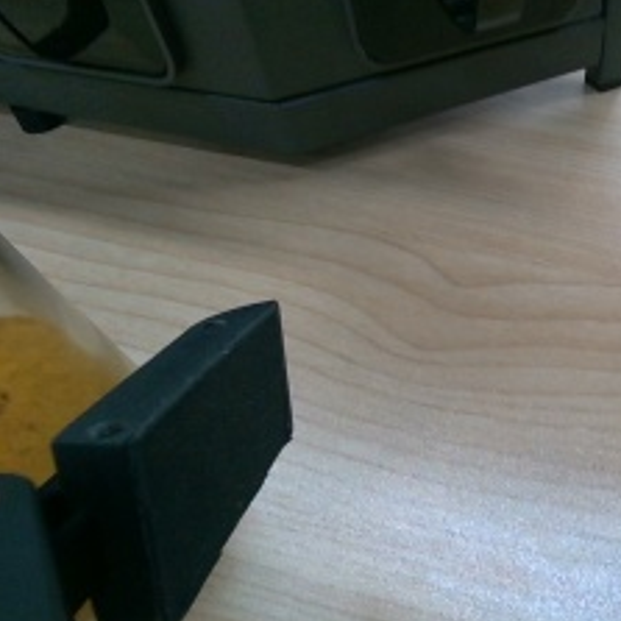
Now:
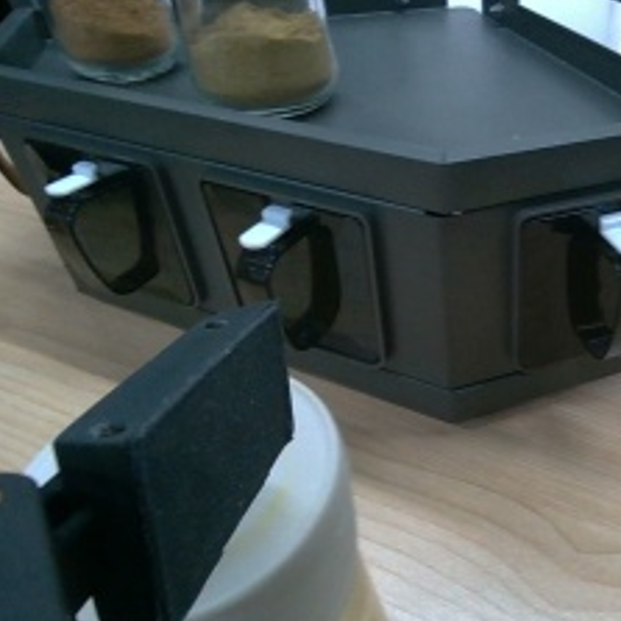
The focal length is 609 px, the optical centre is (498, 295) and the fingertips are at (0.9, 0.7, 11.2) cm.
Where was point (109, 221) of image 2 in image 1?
out of view
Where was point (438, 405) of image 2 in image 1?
[266, 131]
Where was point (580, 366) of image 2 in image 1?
[463, 73]
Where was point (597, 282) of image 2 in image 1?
out of view
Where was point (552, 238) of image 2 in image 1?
out of view
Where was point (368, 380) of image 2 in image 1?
[166, 108]
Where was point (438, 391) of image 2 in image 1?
[258, 107]
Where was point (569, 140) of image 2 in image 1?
out of view
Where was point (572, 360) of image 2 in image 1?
[451, 62]
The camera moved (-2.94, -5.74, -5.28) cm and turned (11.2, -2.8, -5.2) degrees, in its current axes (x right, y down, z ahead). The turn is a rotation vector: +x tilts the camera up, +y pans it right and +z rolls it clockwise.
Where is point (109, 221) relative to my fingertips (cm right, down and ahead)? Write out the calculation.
Match in image 1: out of view, so can't triangulate
Depth ≈ 23.6 cm
Right of the camera = (x - centre x) * depth / focal length = (109 - 498) * 23.6 / 609 = -15.1 cm
Down from the camera = (y - centre y) * depth / focal length = (221 - 295) * 23.6 / 609 = -2.9 cm
From the fingertips = (right, down, depth) - fingertips = (-15.1, -2.9, 23.6) - (0.9, 0.7, 11.2) = (-16.0, -3.6, 12.4) cm
If I closed now, would that point be between the fingertips? no
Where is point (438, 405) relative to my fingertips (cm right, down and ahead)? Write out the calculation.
Match in image 1: (266, 131)
Lens distortion: small
Corrected for the turn = (266, 131) rotated by (-11.2, 2.8, 5.2) degrees = (317, 237)
Parallax in y = 237 - 405 = -168 px
Pixels from centre = 237 - 295 = -58 px
Depth = (focal length * move down - pixels from centre * move ahead) / parallax = (609 * (-5.74) - (-58) * (-5.28)) / (-168) = (-3495.66 - 306.24) / (-168) = -3801.9 / (-168) = 22.6 cm
Right of the camera = (x - centre x) * depth / focal length = (438 - 498) * 22.6 / 609 = -2.2 cm
Down from the camera = (y - centre y) * depth / focal length = (405 - 295) * 22.6 / 609 = 4.1 cm
From the fingertips = (right, down, depth) - fingertips = (-2.2, 4.1, 22.6) - (0.9, 0.7, 11.2) = (-3.1, 3.4, 11.4) cm
If I closed now, would that point be between the fingertips? no
